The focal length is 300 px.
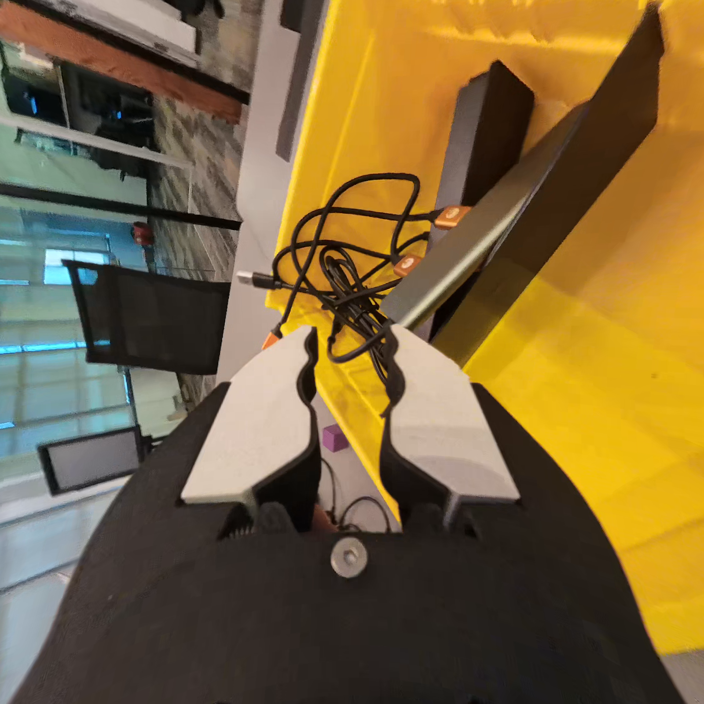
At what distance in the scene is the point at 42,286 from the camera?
4.83 meters

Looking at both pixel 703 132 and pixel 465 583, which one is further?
pixel 703 132

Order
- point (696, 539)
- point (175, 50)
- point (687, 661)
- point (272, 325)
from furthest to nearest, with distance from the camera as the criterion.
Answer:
1. point (175, 50)
2. point (272, 325)
3. point (687, 661)
4. point (696, 539)

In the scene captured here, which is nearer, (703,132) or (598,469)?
(703,132)

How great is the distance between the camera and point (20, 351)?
4718mm

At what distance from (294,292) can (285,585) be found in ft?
0.69

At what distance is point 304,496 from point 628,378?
175 millimetres

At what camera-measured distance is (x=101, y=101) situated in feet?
13.70

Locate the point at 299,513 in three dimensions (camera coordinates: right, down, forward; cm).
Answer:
(-7.7, 23.8, 43.5)

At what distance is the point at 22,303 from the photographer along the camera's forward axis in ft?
15.53

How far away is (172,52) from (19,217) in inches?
148.47

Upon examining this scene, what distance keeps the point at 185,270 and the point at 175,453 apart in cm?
471.8

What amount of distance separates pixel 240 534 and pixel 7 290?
709.2 centimetres

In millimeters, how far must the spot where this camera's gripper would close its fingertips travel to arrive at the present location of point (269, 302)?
140

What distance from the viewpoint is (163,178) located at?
4.79m

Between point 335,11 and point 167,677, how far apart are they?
25.4 centimetres

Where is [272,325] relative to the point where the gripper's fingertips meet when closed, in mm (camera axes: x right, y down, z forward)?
(-139, -37, 372)

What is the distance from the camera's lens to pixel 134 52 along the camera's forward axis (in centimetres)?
126.9

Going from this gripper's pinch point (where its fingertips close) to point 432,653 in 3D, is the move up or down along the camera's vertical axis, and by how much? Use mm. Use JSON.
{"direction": "down", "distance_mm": 51}

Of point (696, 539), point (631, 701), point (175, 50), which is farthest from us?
point (175, 50)

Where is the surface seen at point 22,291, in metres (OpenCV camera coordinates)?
(-5.250, -0.966, 4.702)

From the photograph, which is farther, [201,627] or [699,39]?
[699,39]

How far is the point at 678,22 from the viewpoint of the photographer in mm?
91

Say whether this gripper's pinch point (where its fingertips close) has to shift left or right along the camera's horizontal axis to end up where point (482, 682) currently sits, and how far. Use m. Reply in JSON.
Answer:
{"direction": "right", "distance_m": 0.016}

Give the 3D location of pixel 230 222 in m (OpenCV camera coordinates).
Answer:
(-0.672, -0.716, 1.632)

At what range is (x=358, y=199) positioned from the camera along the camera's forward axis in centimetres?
23.5

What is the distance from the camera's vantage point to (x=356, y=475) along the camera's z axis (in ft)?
1.24
